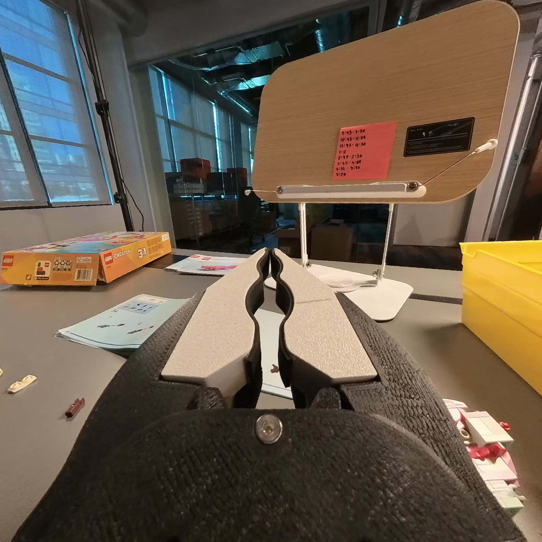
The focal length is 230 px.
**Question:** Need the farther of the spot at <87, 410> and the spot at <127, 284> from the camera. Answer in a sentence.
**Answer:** Between the spot at <87, 410> and the spot at <127, 284>, the one lying at greater depth is the spot at <127, 284>.

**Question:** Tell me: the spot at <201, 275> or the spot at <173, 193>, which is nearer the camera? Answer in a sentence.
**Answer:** Between the spot at <201, 275> and the spot at <173, 193>, the one that comes first in depth is the spot at <201, 275>.

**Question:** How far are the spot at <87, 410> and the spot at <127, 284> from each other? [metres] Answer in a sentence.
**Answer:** The 3D distance between the spot at <87, 410> and the spot at <127, 284> comes to 0.299 metres.

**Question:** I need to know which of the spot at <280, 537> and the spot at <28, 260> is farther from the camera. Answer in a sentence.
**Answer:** From the camera's viewpoint, the farther of the spot at <280, 537> and the spot at <28, 260> is the spot at <28, 260>.

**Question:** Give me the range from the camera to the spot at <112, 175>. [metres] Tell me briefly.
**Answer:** The spot at <112, 175> is at a depth of 3.085 metres.

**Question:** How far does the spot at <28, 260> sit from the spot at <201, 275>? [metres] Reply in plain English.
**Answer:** Straight-line distance, the spot at <201, 275> to the spot at <28, 260>: 0.306 metres.

